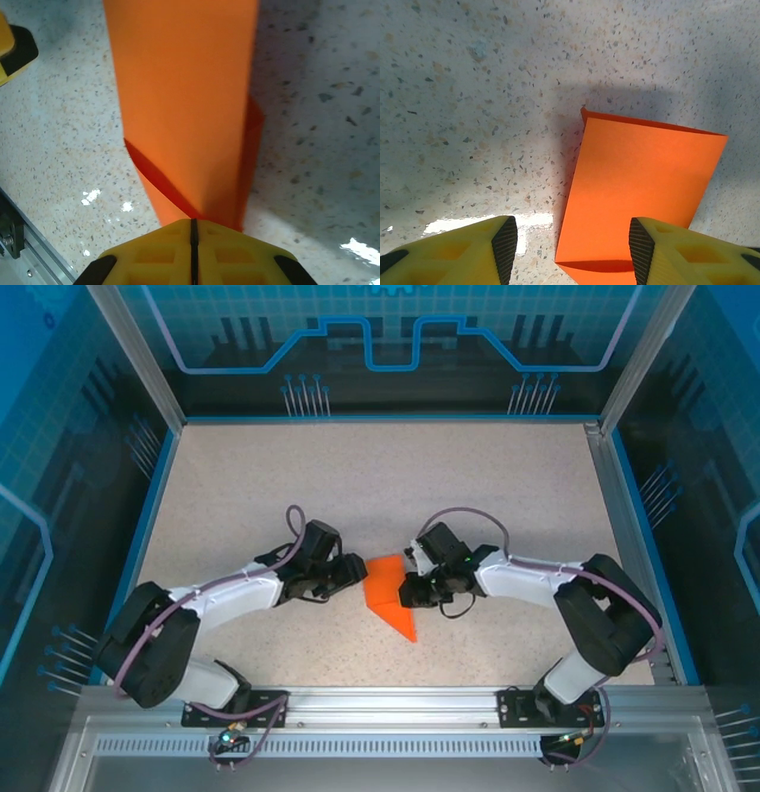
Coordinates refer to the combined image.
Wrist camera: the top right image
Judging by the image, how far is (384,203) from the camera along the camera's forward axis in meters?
0.095

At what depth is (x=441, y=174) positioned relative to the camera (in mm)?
104

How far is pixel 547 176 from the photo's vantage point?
0.134 metres

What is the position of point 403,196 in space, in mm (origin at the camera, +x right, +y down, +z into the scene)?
(-71, 23, 98)

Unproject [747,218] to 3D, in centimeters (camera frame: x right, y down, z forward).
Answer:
(24.5, 10.6, 31.6)

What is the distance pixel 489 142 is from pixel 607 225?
0.086m

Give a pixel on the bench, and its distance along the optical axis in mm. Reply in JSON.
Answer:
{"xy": [469, 89], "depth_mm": 104}

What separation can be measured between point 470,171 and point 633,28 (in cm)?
13.0

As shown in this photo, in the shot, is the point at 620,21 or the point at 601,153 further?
the point at 620,21

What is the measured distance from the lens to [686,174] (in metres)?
0.137

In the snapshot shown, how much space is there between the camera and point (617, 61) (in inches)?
5.78

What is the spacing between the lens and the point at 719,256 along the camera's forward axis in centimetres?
6.1

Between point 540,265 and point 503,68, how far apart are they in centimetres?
11.8

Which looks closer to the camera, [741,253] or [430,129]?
[741,253]

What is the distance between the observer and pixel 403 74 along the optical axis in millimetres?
91

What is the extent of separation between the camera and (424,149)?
9.9 centimetres

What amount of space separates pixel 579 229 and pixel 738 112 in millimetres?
223

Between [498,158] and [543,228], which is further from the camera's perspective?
[543,228]
